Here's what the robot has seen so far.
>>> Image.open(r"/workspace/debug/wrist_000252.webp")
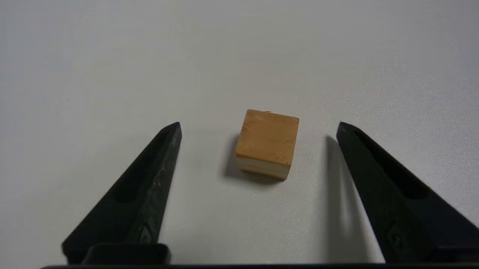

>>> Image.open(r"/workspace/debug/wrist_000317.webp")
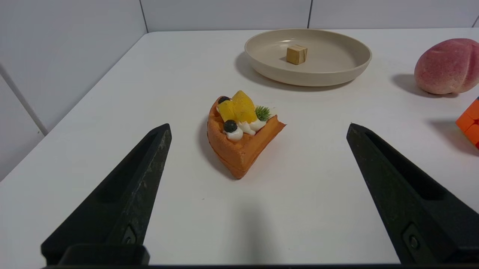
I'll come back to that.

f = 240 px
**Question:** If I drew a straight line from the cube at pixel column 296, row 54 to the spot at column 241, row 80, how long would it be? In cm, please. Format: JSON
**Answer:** {"estimate_cm": 11.2}

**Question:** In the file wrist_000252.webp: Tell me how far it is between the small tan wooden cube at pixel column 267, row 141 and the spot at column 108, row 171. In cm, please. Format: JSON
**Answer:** {"estimate_cm": 9.2}

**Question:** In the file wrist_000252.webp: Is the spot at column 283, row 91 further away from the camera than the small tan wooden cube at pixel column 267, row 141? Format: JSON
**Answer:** {"estimate": true}

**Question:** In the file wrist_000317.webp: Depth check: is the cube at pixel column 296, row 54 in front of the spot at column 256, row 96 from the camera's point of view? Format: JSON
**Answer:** {"estimate": false}

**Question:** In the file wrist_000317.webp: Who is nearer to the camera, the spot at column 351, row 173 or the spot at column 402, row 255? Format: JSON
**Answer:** {"estimate": "spot at column 402, row 255"}

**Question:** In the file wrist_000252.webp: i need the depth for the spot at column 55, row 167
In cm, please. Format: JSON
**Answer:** {"estimate_cm": 13.7}

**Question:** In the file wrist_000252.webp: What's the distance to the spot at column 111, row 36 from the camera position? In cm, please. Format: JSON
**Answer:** {"estimate_cm": 17.8}

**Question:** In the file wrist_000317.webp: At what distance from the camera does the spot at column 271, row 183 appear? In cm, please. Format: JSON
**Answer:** {"estimate_cm": 22.9}

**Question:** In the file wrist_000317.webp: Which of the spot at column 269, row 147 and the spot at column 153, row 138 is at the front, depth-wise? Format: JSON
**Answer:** {"estimate": "spot at column 153, row 138"}

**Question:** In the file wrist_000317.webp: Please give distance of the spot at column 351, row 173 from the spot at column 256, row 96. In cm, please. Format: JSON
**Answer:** {"estimate_cm": 17.1}

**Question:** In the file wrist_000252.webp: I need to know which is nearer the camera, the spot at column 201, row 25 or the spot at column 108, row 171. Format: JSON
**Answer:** {"estimate": "spot at column 108, row 171"}

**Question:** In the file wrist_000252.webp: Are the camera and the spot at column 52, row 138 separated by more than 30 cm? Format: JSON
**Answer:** {"estimate": false}

